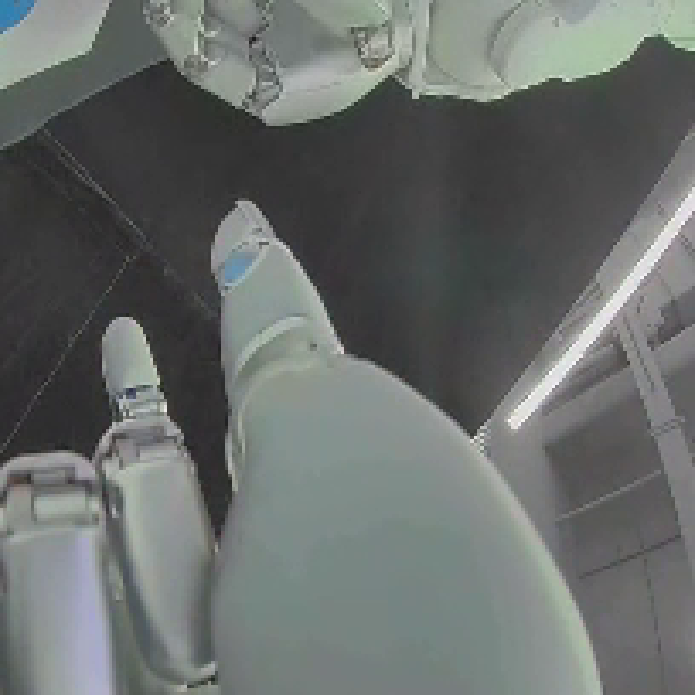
[INFO] the spot at (536, 240) depth (from camera): 98.9 cm
[INFO] viewer distance to the spot at (570, 124): 87.5 cm
[INFO] the spot at (413, 165) camera range: 87.6 cm
[INFO] Euclidean the spot at (499, 175)–the spot at (413, 165): 18.1 cm
